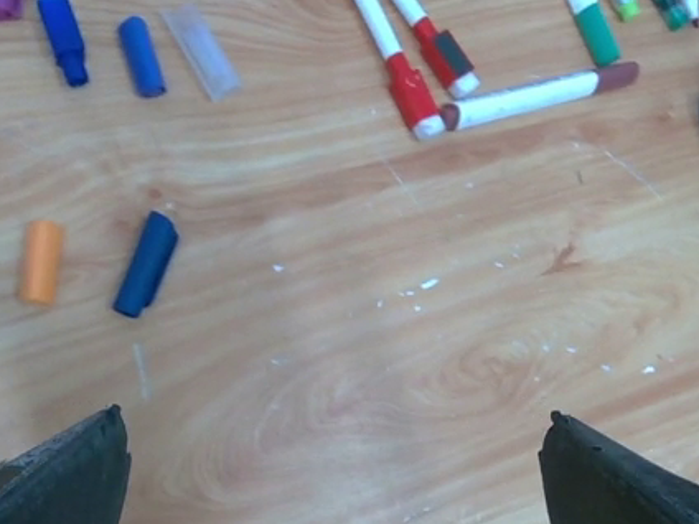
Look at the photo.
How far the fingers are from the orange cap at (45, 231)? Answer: About 16.9 cm.
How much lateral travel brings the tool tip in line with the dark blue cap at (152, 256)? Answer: 7.3 cm left to line up with the dark blue cap at (152, 256).
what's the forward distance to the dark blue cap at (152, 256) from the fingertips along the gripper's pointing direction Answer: Approx. 11.9 cm.
